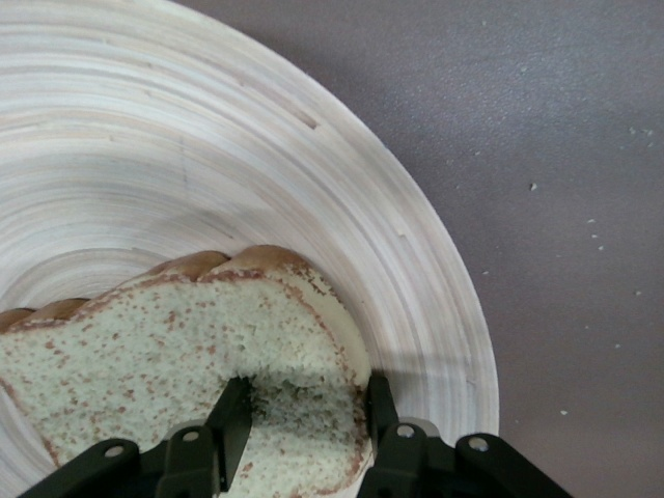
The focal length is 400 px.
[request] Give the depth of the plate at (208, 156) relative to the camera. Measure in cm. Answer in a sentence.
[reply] From the lens, the plate at (208, 156) is about 13.4 centimeters away.
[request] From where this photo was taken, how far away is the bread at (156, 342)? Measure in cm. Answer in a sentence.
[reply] From the viewpoint of this photo, the bread at (156, 342) is 14.6 centimeters away.
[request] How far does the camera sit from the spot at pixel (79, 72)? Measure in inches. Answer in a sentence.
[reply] The range from the camera to the spot at pixel (79, 72) is 4.8 inches.
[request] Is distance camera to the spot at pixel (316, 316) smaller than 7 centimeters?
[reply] no
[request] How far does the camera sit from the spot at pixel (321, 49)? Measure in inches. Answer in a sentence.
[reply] The spot at pixel (321, 49) has a depth from the camera of 5.9 inches.
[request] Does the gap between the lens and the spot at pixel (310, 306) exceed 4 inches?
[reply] yes
